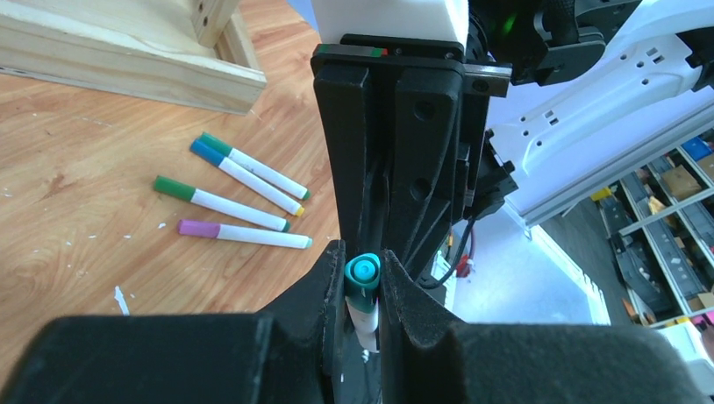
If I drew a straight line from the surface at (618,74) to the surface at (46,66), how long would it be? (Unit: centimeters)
51 cm

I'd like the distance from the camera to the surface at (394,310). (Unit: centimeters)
8 cm

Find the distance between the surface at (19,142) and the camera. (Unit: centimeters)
27 cm

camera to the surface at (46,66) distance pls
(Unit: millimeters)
293 mm

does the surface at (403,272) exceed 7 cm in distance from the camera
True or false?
true

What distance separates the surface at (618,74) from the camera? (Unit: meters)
0.38 m

